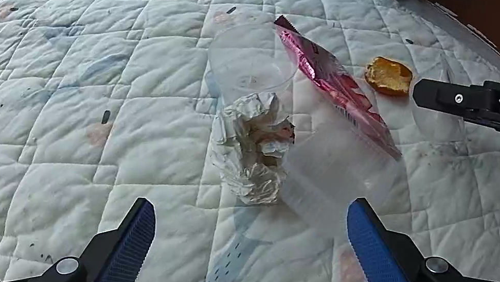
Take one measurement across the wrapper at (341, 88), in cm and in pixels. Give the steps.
Real size ≈ 14.0 cm
Edges: (276, 19), (396, 147)
Size in the image = √((396 − 276)² + (147 − 19)²) = 175 px
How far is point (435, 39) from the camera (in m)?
0.35
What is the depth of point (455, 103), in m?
0.16
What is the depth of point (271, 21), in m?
0.33
